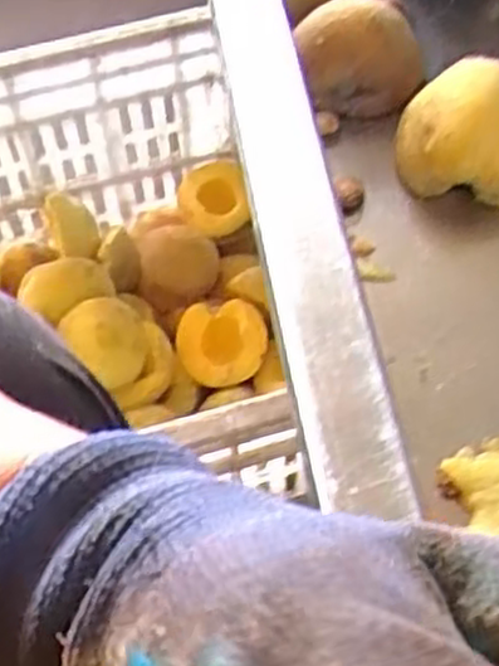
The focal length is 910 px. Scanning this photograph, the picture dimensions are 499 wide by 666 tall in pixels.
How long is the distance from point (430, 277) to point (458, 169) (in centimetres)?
4.4

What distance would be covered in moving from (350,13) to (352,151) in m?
0.061

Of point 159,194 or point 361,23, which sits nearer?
point 361,23

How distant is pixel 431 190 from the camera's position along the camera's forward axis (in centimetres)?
37.5

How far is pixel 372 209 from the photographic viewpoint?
37.4cm

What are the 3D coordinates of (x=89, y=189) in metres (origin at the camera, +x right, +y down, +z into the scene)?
(-0.132, -0.117, 0.764)

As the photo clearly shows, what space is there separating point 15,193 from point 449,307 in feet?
1.580

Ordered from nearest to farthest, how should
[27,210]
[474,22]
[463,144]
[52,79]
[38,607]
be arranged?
1. [38,607]
2. [463,144]
3. [474,22]
4. [52,79]
5. [27,210]

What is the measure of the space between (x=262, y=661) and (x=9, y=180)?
674 mm

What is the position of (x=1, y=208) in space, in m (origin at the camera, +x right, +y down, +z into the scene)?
(-0.199, -0.099, 0.744)

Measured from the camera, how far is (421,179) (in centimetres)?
37.2

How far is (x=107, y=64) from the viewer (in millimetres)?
679

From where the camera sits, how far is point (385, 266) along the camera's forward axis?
356 mm

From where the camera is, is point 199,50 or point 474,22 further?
point 199,50

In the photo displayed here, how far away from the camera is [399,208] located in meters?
0.377

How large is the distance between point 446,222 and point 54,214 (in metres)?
0.453

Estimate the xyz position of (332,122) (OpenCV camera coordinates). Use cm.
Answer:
(3.6, -9.0, 40.5)

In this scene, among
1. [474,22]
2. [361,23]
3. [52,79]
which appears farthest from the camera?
[52,79]

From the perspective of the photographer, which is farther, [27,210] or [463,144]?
[27,210]

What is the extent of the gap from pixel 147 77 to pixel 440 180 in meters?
0.384

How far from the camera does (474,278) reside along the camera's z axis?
0.353 m

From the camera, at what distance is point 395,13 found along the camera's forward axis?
0.414 meters

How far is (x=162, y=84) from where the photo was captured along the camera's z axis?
0.707 m
